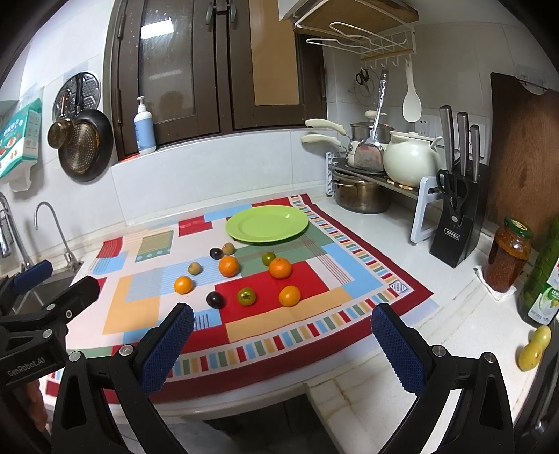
Let me know the depth of point (x=284, y=252). Answer in a sentence.
Answer: In camera coordinates, point (x=284, y=252) has a depth of 47.4cm.
Now find how far point (x=252, y=118) is from point (x=284, y=252). Answer in a sentence.
Answer: Point (x=284, y=252) and point (x=252, y=118) are 48.0cm apart.
Find the distance between point (x=124, y=291) and the camera. Answer in a sentence.
Answer: Measured from the camera, point (x=124, y=291) is 36.9cm away.
So how far away from us is point (x=451, y=331) in this picture? Answer in a sentence.
Answer: From where the picture was taken, point (x=451, y=331) is about 24.1cm away.
I want to know how far point (x=398, y=367) is from point (x=329, y=167). Answer in a sentence.
Answer: The real-world distance between point (x=398, y=367) and point (x=329, y=167) is approximately 71.2cm.
I'd like to know the distance between point (x=451, y=331) and point (x=124, y=291). Answer in a sentence.
Answer: From point (x=451, y=331) to point (x=124, y=291) it is 62.9cm.
